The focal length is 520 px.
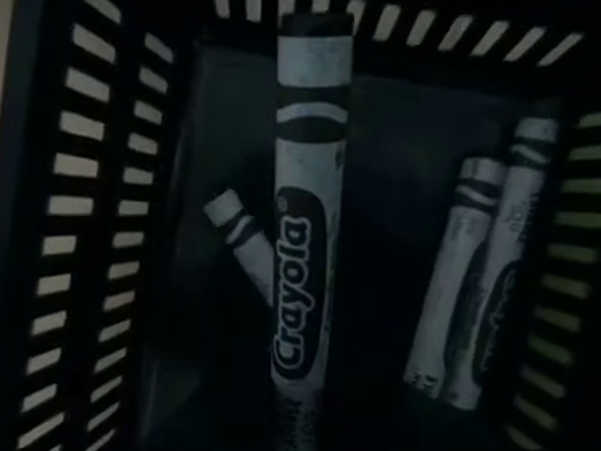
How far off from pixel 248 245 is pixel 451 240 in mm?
45

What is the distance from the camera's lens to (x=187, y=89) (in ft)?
0.398

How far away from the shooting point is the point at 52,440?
94mm

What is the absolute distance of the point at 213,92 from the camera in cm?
12.2

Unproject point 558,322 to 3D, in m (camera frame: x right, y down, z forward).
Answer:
(0.052, 0.020, 0.111)

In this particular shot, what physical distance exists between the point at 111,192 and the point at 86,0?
0.112 ft

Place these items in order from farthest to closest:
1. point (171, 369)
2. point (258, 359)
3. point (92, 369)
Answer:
point (171, 369), point (92, 369), point (258, 359)

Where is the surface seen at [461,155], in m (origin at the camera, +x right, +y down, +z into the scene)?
(0.036, -0.016, 0.123)

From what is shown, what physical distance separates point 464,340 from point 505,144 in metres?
0.045

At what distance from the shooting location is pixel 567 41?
104 millimetres

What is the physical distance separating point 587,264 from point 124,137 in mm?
93

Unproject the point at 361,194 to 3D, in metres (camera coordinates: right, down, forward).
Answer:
(0.014, -0.007, 0.125)

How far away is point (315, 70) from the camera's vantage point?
5.9 centimetres

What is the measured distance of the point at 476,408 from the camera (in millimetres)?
124

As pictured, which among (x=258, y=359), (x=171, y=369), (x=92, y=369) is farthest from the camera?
(x=171, y=369)

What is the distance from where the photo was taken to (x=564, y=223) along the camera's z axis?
115 millimetres

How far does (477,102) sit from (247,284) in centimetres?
6.7

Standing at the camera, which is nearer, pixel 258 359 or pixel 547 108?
pixel 258 359

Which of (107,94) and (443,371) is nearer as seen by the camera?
(107,94)

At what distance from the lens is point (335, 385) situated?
0.252 ft

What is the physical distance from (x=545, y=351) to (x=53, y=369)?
0.323ft

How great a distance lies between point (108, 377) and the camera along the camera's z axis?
0.363 feet

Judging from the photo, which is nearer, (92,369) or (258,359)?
(258,359)
